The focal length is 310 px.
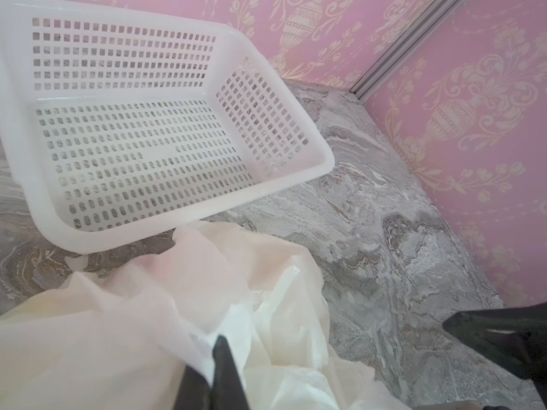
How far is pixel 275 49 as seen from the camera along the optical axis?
645mm

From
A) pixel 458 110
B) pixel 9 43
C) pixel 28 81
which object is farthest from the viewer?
pixel 458 110

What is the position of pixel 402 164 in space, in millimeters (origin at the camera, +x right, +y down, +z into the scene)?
(288, -91, 793)

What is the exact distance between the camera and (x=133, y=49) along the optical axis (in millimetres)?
364

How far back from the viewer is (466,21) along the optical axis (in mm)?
743

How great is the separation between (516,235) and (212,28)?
70.9cm

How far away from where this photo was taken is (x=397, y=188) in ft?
2.342

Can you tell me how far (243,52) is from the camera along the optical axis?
18.24 inches

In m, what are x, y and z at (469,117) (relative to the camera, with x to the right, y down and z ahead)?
(0.416, -0.184, 0.769)

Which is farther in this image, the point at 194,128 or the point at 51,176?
the point at 194,128

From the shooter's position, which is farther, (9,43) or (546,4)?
(546,4)

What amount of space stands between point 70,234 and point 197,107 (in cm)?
33.4

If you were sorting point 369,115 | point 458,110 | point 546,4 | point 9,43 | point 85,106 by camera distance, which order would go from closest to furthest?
point 9,43 < point 85,106 < point 546,4 < point 458,110 < point 369,115

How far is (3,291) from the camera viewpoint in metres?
0.229

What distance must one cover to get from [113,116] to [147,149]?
0.063 meters

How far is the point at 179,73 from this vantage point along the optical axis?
0.441 m

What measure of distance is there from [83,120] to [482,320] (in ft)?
1.305

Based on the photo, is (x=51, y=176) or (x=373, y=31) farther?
(x=373, y=31)

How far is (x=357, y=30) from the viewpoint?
2.358 ft

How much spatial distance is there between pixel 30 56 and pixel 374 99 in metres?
0.825

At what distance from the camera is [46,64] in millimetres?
300

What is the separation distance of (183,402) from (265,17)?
0.620 meters

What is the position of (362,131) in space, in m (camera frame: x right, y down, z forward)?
(0.199, -0.162, 0.772)
